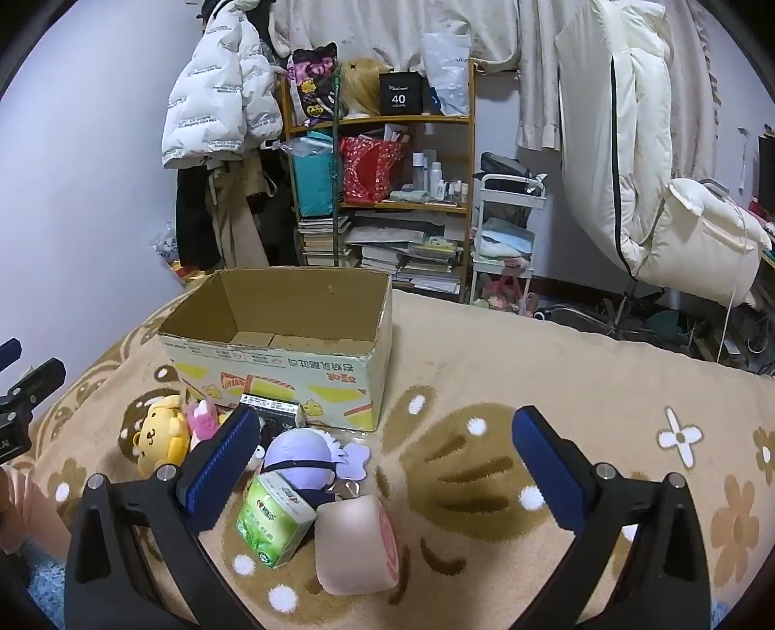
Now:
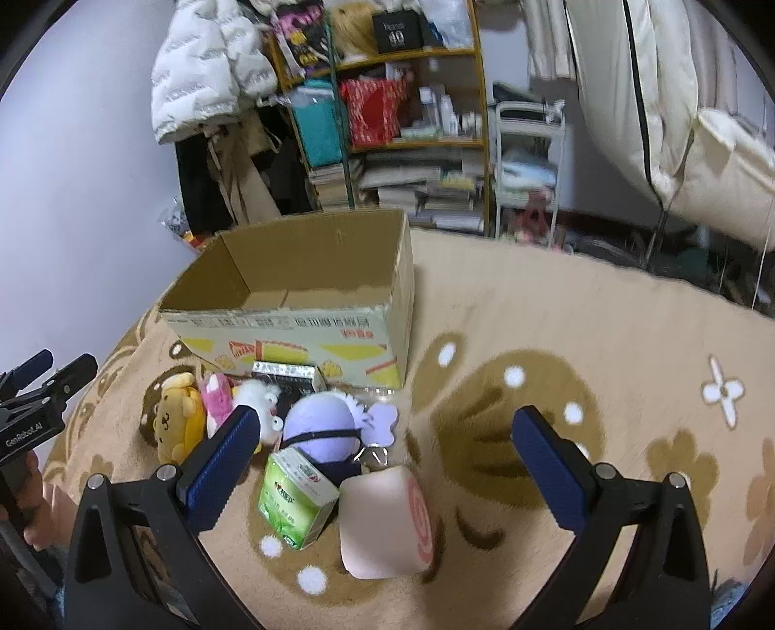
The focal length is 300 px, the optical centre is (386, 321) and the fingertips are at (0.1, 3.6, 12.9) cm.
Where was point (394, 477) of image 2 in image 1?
[367, 504]
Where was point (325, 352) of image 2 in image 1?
[310, 392]
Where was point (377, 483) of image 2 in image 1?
[352, 507]
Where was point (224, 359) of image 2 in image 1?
[212, 389]
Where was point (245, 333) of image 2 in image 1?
[239, 366]
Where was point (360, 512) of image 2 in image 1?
[336, 532]
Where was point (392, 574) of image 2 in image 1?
[364, 590]
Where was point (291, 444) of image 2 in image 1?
[273, 470]
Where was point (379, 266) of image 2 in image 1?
[364, 321]
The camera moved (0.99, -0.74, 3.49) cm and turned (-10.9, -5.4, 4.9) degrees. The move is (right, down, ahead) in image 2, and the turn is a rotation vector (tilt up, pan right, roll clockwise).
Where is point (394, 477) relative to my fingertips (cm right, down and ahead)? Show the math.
Match in image 1: (367, 504)
Lens distortion: too large to triangulate
Depth ≈ 18.4 cm
Right of the camera ≈ 0.6 cm
Down from the camera ≈ 10.6 cm
From the fingertips = (right, down, depth) − fingertips = (0.6, 10.6, 18.4) − (0.1, 3.6, 12.9) = (0.5, 7.0, 5.5) cm
Between the fingers? no
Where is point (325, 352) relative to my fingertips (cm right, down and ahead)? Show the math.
Match in image 1: (310, 392)
Lens distortion: too large to triangulate
Depth ≈ 24.6 cm
Right of the camera = (x − centre x) × depth / focal length = (325 − 386) × 24.6 / 300 = -5.0 cm
Down from the camera = (y − centre y) × depth / focal length = (352 − 321) × 24.6 / 300 = 2.5 cm
From the fingertips = (right, down, depth) − fingertips = (-5.0, 2.5, 24.6) − (0.1, 3.6, 12.9) = (-5.1, -1.1, 11.7) cm
Between the fingers? no
